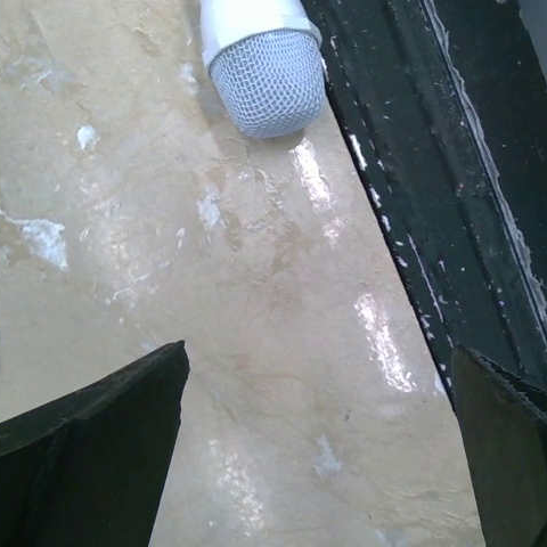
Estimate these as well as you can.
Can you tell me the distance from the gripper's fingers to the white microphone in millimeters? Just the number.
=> 122
